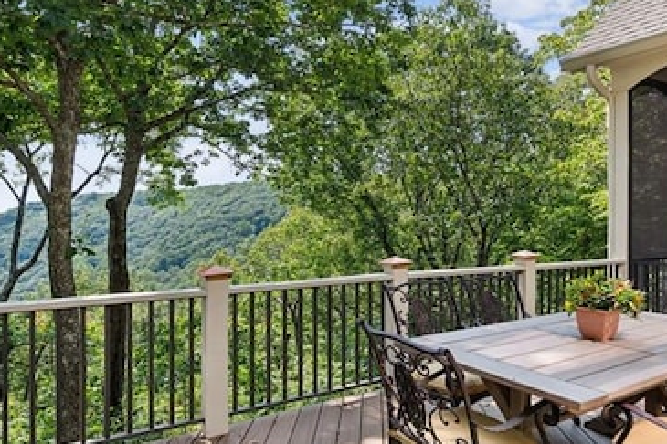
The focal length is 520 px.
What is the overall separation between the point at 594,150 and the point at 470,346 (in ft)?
23.8

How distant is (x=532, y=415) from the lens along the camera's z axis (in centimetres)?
214

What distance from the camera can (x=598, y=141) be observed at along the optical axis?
8762 millimetres

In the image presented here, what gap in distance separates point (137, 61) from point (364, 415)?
15.9ft

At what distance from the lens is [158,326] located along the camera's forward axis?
40.4ft

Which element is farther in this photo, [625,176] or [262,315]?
[262,315]

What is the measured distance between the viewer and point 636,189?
5183 millimetres

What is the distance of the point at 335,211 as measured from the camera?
33.5 feet

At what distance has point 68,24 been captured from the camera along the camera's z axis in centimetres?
419

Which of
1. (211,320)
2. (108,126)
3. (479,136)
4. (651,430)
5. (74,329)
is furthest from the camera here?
(479,136)

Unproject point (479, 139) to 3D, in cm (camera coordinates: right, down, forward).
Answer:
(289, -162, 990)

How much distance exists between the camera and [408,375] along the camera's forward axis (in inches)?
81.1

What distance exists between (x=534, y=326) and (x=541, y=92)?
8013 millimetres

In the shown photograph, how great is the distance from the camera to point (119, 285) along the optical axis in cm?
828

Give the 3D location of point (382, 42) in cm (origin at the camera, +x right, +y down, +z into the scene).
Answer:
(65, -229, 650)

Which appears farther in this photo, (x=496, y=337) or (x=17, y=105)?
(x=17, y=105)

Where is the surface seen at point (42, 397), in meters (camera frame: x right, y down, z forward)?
(-5.76, 3.49, 10.87)

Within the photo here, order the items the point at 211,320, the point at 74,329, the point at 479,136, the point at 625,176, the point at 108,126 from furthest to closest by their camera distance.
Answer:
the point at 479,136, the point at 108,126, the point at 74,329, the point at 625,176, the point at 211,320

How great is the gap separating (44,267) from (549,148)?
10657 mm

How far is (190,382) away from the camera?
335cm

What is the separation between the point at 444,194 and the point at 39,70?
7.09 meters

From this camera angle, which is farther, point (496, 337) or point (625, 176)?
point (625, 176)

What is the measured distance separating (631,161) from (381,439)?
398 centimetres
